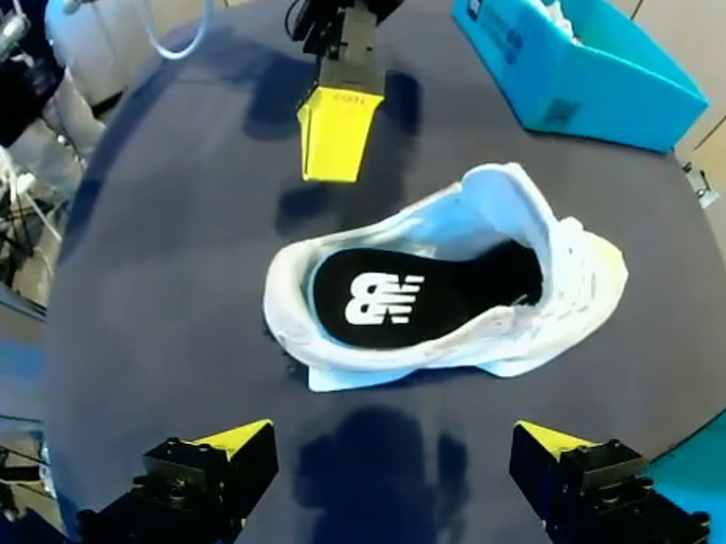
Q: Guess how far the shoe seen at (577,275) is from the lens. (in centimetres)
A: 19.0 centimetres
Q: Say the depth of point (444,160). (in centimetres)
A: 32.8 centimetres
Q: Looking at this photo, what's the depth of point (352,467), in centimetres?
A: 22.1 centimetres
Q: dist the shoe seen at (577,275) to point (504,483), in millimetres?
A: 174 millimetres
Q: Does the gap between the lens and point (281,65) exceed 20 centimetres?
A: yes
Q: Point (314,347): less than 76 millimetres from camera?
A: no
